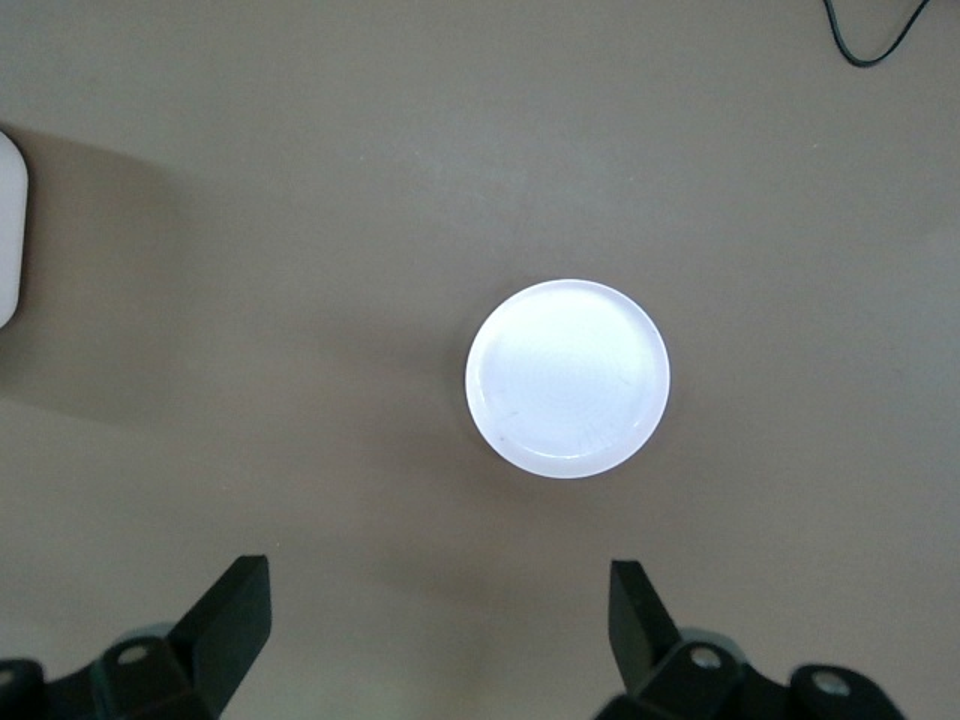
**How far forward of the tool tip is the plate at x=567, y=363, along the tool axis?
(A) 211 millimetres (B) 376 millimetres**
B

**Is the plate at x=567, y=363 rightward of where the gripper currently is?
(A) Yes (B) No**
A

